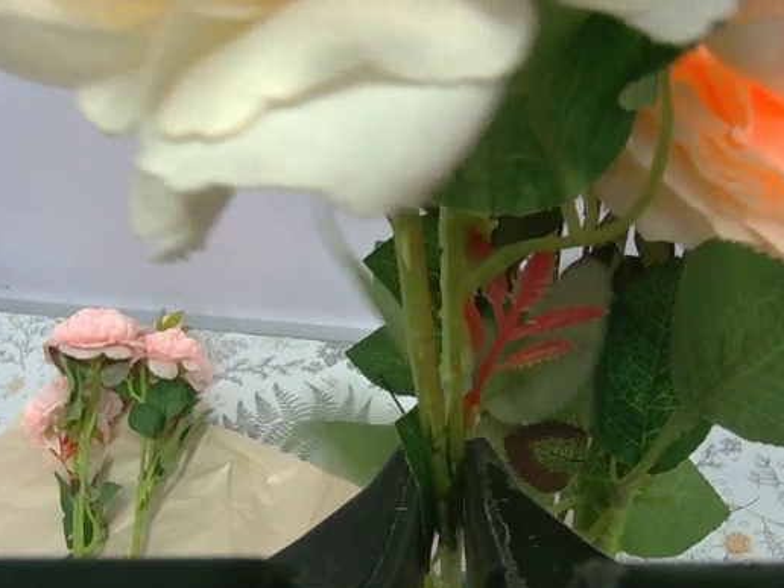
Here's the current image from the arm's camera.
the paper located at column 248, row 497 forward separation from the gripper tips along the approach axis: 17.4 cm.
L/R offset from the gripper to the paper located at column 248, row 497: Left 15.8 cm.
